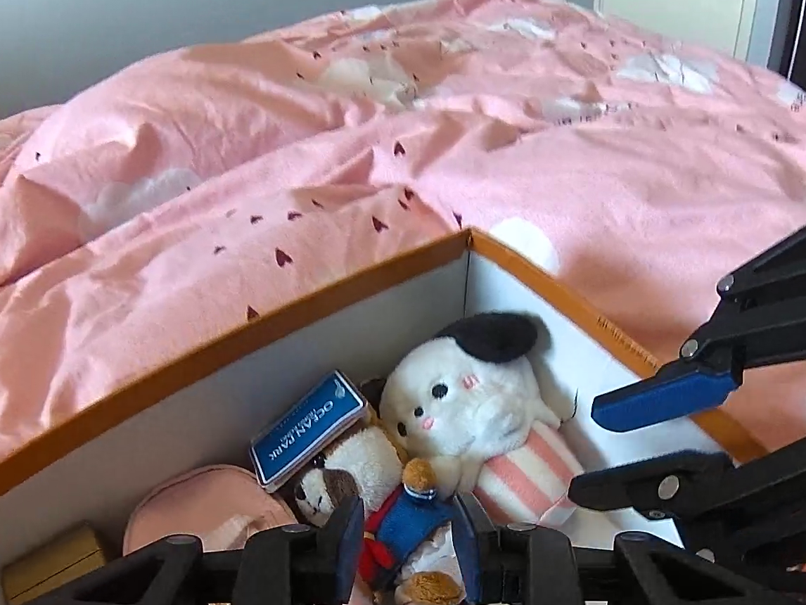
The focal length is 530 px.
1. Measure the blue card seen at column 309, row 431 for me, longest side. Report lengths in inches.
Approximately 2.4 inches.
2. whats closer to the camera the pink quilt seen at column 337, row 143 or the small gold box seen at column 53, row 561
The small gold box.
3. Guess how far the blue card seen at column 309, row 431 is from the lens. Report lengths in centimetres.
Approximately 23.2 centimetres.
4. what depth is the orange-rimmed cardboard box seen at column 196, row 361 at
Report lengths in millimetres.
Approximately 200 millimetres.
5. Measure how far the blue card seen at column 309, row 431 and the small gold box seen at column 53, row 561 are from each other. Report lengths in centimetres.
Approximately 13.7 centimetres.
